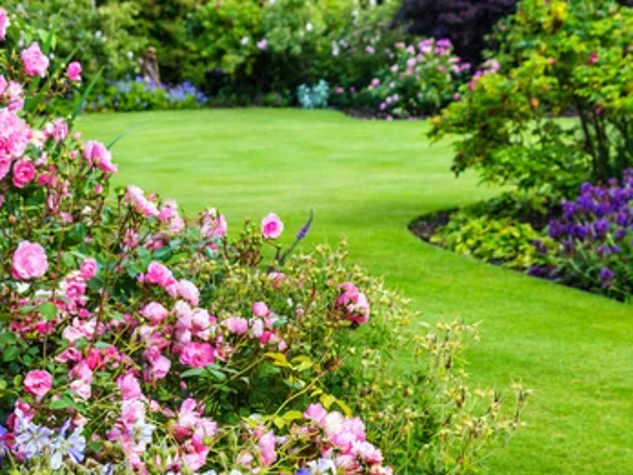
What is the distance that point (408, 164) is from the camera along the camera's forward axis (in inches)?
476

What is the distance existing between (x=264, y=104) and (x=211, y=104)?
853 millimetres

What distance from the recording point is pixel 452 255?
779 centimetres

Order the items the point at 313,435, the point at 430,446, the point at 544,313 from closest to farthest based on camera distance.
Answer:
the point at 313,435
the point at 430,446
the point at 544,313

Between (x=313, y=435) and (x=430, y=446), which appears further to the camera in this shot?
(x=430, y=446)

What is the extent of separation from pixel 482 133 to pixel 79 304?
5992 millimetres

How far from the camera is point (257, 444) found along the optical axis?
104 inches

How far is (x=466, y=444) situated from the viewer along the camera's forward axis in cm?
311

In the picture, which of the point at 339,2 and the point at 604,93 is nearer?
the point at 604,93

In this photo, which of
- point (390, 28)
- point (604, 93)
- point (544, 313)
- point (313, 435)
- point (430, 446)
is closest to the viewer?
point (313, 435)

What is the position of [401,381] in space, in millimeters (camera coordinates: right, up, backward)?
(248, -422, -3620)

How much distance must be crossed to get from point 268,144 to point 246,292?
32.7ft

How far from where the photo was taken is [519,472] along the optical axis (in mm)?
4338

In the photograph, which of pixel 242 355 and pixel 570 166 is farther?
pixel 570 166

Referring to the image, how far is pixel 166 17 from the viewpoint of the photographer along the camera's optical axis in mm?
20727

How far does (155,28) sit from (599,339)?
15614mm

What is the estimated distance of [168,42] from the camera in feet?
67.6

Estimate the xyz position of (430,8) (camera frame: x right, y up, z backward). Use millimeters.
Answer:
(1684, 3387, -18429)

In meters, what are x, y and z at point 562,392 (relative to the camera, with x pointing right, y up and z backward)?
(1.05, -0.66, -5.21)

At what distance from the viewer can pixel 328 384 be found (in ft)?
12.1

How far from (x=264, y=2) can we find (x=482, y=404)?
16.6 metres

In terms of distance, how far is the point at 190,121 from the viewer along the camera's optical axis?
16383mm

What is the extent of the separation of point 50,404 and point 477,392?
3.67 ft
